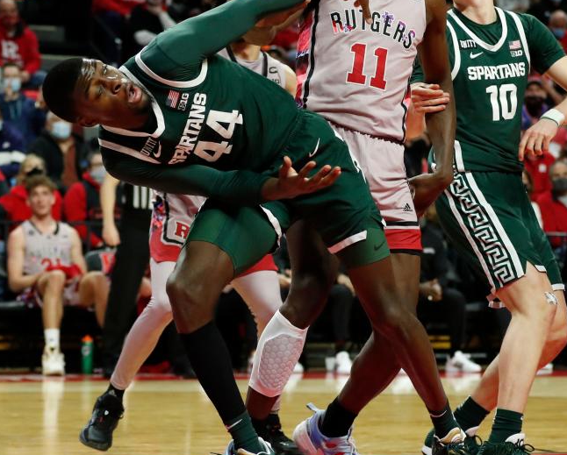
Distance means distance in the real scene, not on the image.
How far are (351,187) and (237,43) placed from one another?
1815 mm

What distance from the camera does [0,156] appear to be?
12.0 m

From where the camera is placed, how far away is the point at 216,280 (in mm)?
3843

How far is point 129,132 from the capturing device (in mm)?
3858

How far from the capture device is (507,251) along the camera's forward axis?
4.76m

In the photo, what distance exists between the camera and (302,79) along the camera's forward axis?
4701 mm

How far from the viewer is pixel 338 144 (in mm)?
4199

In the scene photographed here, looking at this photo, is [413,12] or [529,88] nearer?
[413,12]

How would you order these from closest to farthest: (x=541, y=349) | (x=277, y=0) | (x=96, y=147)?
(x=277, y=0) < (x=541, y=349) < (x=96, y=147)

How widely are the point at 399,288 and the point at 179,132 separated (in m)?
1.09

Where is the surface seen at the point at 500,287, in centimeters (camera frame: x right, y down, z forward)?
(85, 23, 481)

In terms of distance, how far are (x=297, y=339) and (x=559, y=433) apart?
7.34 feet

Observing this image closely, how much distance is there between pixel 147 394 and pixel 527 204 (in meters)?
4.12

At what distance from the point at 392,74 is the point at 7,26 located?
9940 millimetres

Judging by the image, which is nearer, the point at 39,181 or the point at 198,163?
the point at 198,163

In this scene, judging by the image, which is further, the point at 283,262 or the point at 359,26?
the point at 283,262

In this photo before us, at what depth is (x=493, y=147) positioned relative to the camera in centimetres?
493

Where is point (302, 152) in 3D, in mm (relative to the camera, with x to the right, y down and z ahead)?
(63, -248, 4082)

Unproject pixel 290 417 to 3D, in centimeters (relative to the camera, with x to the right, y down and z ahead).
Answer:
(4, 105, 681)

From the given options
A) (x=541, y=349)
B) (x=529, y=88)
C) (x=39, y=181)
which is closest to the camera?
(x=541, y=349)

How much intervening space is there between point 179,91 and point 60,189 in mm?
8294

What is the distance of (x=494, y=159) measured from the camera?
193 inches

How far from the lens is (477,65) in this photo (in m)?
4.97
